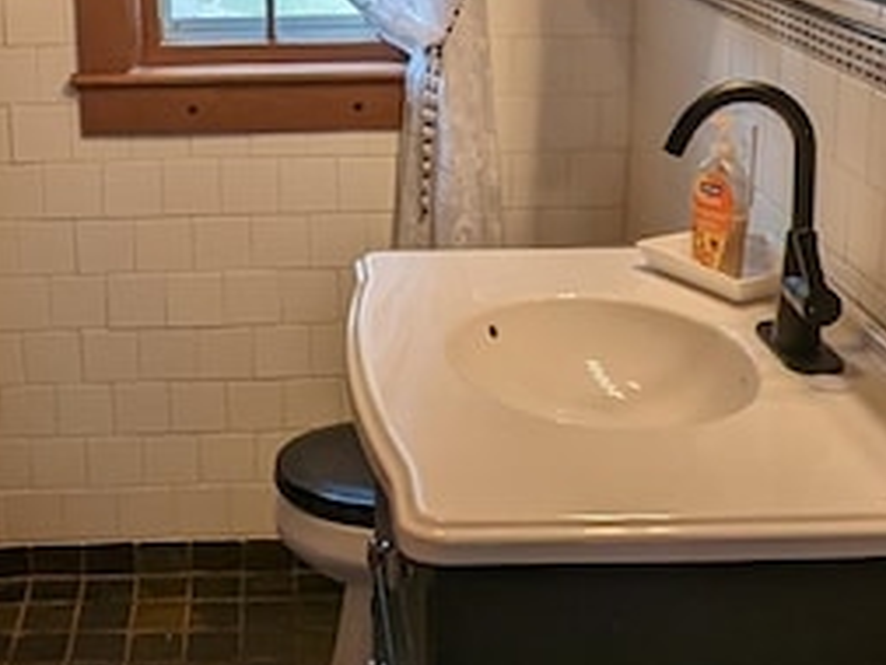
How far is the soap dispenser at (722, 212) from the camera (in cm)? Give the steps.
Opposite edges: (722, 127), (720, 275)
True span ≈ 17.7 cm
Span in pixels = sqrt((722 - 720)^2 + (275 - 127)^2) = 148 px
Focal length ≈ 1610 px
Depth = focal length * true span / span in pixels = 1610 * 17.7 / 148 = 192.5 cm
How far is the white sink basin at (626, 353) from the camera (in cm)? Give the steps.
Opposite edges: (455, 357), (755, 367)
True span ≈ 34.9 cm
Span in pixels = sqrt((755 - 455)^2 + (367 - 357)^2) = 300 px
Depth = focal length * true span / span in pixels = 1610 * 34.9 / 300 = 187.3 cm
